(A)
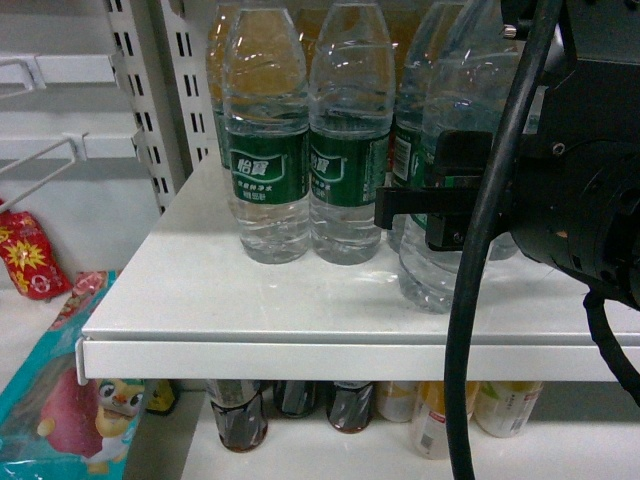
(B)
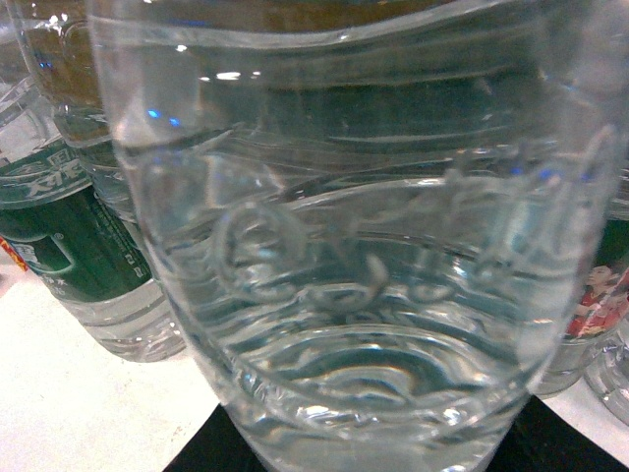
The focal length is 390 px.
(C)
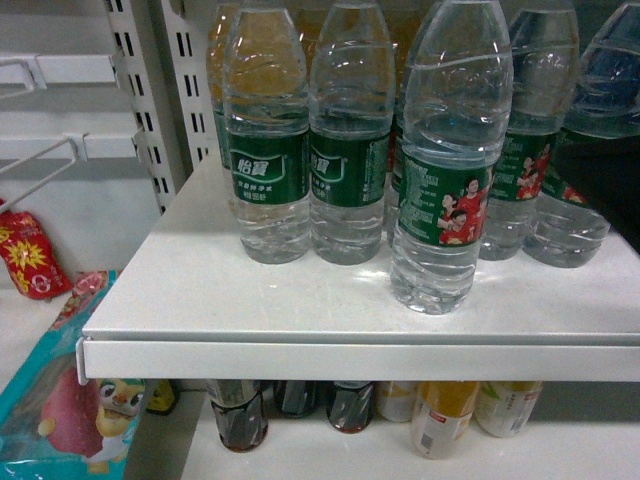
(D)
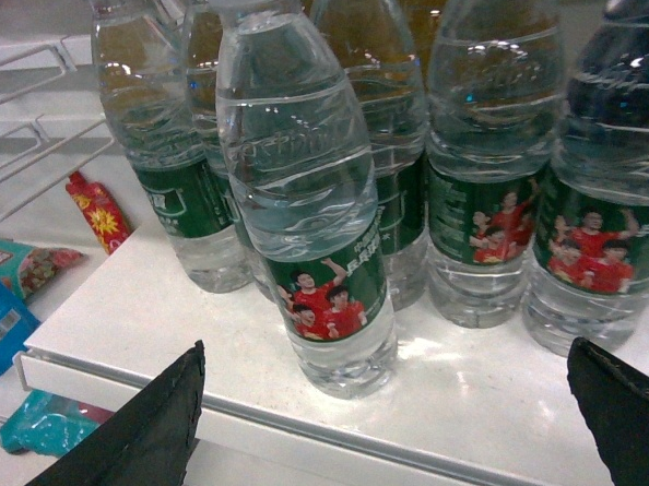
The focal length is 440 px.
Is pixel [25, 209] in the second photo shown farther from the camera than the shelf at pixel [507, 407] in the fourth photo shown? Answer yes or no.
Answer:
no
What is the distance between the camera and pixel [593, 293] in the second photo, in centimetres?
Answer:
12.1
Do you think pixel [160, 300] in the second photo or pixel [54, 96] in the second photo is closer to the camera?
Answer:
pixel [54, 96] in the second photo
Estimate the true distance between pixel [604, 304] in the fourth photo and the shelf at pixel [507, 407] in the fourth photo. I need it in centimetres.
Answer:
7.7
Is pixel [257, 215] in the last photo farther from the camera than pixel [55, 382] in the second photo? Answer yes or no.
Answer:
no
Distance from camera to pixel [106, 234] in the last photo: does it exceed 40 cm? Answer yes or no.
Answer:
yes
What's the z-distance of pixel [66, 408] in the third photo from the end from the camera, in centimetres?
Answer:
21.1
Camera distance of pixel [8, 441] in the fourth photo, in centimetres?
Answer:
55.0
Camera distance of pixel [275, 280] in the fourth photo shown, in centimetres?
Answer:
19.6
